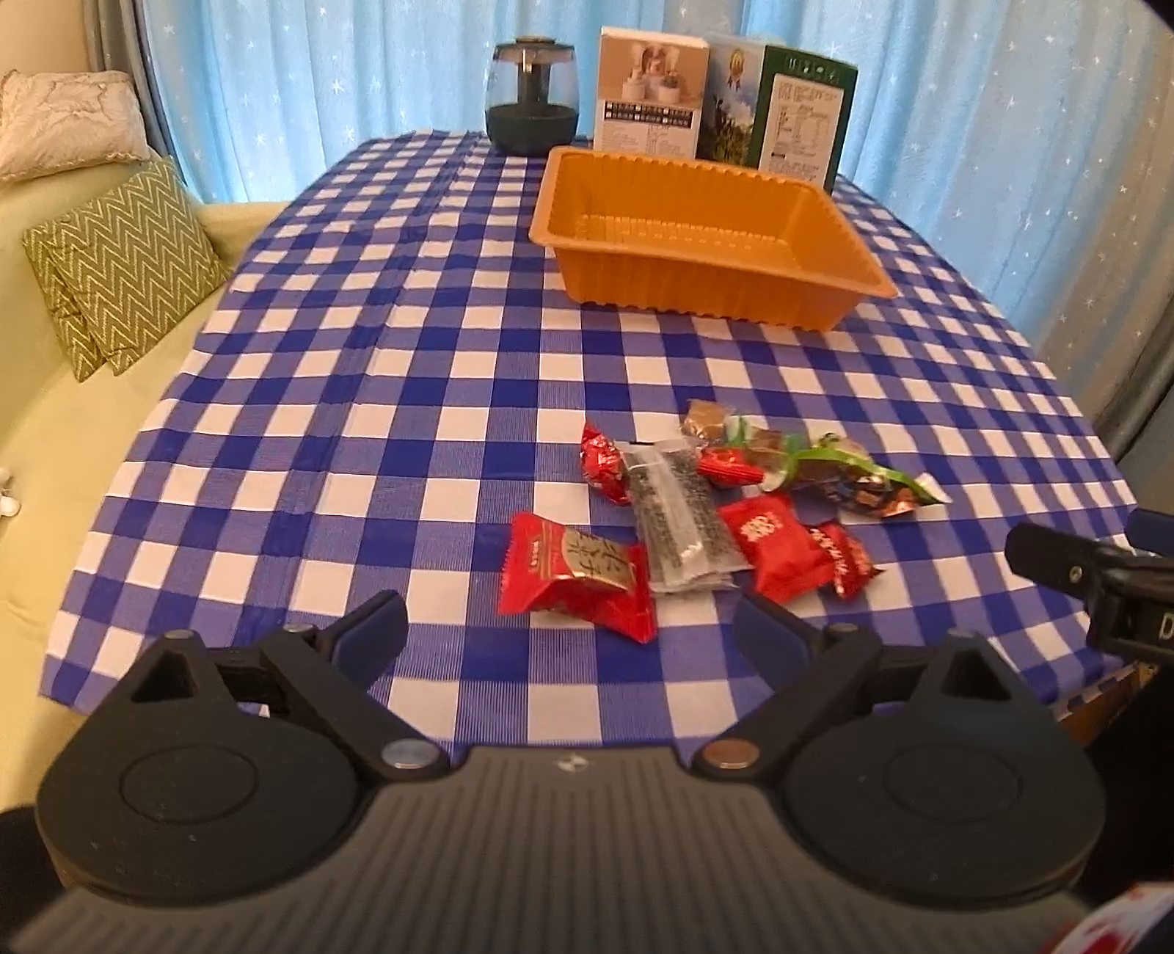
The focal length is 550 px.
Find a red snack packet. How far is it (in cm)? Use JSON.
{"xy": [556, 568], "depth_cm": 21.3}
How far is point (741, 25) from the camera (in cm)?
63.1
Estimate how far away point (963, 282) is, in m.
0.514
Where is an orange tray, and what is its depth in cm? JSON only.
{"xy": [695, 236], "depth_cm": 49.2}
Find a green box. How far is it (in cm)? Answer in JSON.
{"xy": [776, 107], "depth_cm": 49.6}
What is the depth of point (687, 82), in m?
0.544
